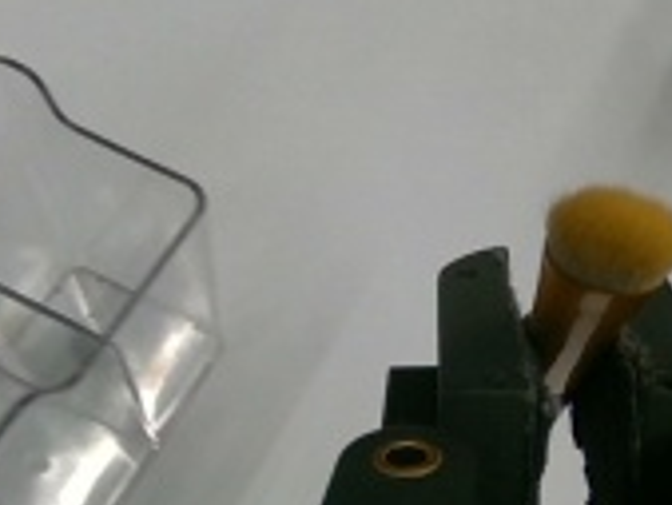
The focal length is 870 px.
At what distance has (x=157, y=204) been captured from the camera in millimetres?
236

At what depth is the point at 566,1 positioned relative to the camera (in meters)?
0.385

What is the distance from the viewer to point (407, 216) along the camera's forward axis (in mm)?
322

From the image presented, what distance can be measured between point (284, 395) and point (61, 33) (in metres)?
0.174

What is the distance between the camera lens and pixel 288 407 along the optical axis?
284 mm

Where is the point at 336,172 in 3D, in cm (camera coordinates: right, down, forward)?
(0.1, -3.0, 33.1)

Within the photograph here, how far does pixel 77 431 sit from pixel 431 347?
0.126 m

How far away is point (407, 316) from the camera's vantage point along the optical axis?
0.990 ft

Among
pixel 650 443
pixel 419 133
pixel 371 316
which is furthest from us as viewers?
pixel 419 133

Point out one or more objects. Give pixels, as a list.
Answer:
- orange-tipped brush (602,256)

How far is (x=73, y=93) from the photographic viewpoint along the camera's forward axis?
0.344 m

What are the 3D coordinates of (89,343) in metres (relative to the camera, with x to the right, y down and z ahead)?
(-0.053, 0.020, 0.200)

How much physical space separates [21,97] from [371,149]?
5.76 inches

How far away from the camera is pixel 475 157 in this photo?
338 millimetres

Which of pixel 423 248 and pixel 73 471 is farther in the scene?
pixel 423 248

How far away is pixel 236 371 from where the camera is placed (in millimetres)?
289

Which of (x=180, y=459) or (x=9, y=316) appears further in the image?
(x=180, y=459)

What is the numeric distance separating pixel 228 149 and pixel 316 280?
6.4cm
